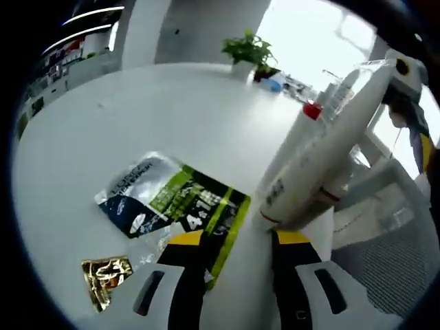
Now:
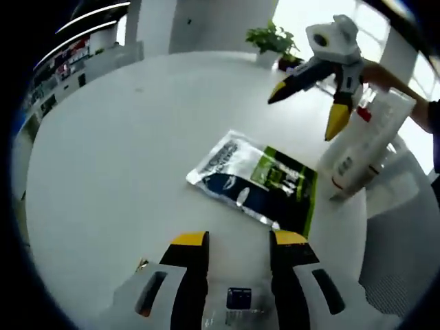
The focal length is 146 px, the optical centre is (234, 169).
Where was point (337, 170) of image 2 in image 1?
[266, 196]
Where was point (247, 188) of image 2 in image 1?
[143, 215]
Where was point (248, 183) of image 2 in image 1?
[146, 209]
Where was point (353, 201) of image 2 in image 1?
[308, 232]
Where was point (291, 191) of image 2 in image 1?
[199, 222]
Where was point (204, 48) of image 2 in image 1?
[188, 60]
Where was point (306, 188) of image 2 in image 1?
[226, 218]
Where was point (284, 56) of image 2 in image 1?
[259, 66]
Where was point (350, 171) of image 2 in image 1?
[281, 199]
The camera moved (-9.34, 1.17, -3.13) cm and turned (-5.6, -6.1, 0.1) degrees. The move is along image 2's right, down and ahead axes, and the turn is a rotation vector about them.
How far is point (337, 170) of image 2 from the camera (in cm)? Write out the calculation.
Same point in image 1: (266, 196)
Lens distortion: too large to triangulate
Estimated depth ≈ 15.8 cm
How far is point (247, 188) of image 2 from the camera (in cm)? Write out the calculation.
Same point in image 1: (143, 215)
Lens distortion: too large to triangulate
Estimated depth ≈ 16.6 cm
